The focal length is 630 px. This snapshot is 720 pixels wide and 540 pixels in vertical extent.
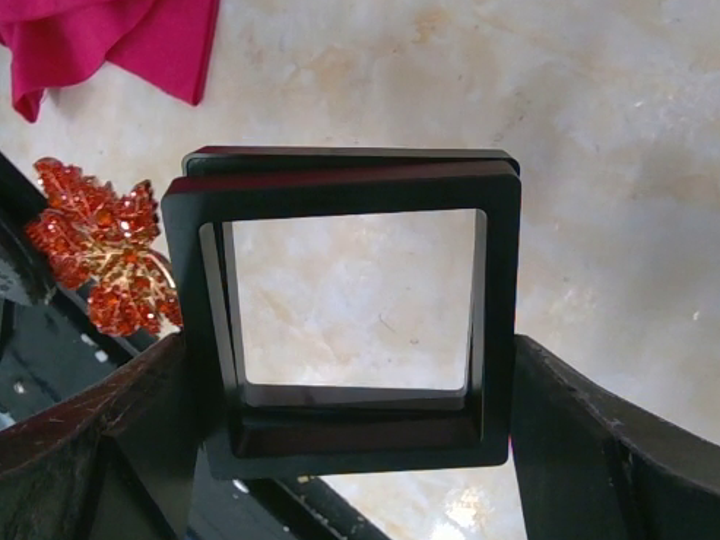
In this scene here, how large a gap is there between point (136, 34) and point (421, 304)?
20.1 cm

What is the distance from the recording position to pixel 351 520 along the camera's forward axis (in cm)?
30.4

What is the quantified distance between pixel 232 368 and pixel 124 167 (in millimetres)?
247

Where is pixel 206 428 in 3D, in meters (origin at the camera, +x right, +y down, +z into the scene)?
(-0.033, 0.034, 0.137)

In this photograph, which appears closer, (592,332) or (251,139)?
(592,332)

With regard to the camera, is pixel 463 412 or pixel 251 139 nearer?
pixel 463 412

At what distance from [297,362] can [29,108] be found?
21.4 centimetres

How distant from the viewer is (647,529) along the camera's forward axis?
0.243 ft

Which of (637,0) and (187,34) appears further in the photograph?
(187,34)

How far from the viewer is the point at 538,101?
0.213 m

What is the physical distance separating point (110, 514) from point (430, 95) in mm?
187

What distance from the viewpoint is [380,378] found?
27.5 cm

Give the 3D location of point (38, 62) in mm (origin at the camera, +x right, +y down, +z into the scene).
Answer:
(-176, -114, 344)

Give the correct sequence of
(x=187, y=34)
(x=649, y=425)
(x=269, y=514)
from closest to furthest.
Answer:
(x=649, y=425) < (x=187, y=34) < (x=269, y=514)

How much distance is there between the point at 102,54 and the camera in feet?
1.081

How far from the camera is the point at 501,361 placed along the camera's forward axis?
0.444 ft

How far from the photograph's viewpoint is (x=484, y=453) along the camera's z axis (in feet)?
0.466

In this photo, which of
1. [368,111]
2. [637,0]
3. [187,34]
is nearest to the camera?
[637,0]

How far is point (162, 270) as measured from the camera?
0.134 metres

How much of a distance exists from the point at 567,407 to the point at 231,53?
242mm

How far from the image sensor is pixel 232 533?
13.71 inches

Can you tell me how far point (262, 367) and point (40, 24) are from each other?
222 millimetres

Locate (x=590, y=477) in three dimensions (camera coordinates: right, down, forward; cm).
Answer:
(3.4, 3.0, 9.2)
